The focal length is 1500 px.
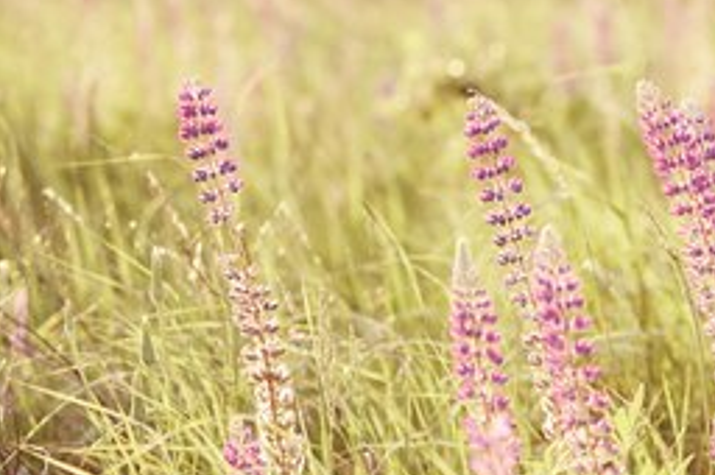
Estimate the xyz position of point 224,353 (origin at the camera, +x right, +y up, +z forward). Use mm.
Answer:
(-223, -198, 2605)

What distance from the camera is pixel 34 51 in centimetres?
565

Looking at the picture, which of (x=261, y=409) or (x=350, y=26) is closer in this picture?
(x=261, y=409)

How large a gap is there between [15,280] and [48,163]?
1.04 metres

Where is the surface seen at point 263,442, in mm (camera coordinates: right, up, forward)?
(-121, -268, 1987)

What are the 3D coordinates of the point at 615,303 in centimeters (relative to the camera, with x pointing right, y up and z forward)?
(53, -14, 307)

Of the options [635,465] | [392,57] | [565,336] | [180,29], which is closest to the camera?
[565,336]

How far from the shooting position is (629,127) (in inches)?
191

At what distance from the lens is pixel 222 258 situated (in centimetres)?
198

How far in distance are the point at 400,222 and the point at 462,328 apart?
1.91m

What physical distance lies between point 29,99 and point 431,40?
201 cm

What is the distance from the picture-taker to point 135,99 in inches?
201

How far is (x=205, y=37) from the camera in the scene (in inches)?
269

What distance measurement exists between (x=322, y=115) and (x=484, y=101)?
10.6 ft

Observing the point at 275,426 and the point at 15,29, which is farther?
the point at 15,29

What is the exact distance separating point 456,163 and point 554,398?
2.55 metres

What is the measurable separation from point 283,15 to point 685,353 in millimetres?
3741

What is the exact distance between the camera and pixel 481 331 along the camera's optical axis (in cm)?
190

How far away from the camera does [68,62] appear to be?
17.2 ft

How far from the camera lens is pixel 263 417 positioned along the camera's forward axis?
197 cm

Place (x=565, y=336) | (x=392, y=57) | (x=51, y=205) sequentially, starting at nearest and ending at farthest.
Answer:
(x=565, y=336) < (x=51, y=205) < (x=392, y=57)

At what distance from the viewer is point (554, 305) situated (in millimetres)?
1825
